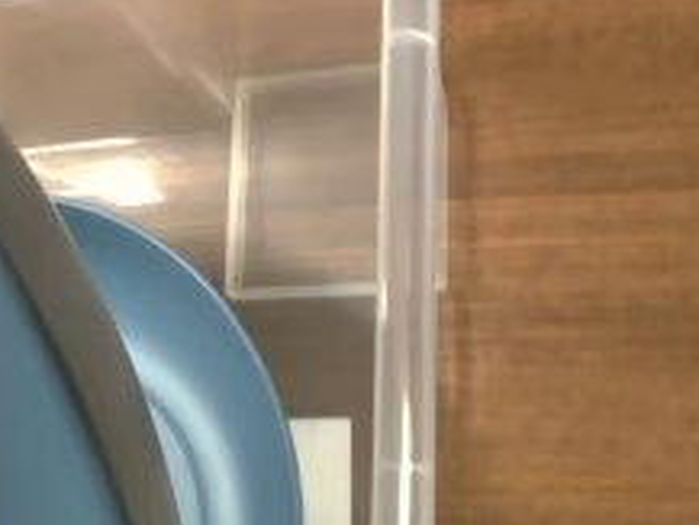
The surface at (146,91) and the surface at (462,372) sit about 132 millimeters from each other.
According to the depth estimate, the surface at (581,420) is 308 millimeters from the camera.
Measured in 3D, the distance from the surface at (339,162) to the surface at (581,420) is 109 millimeters.
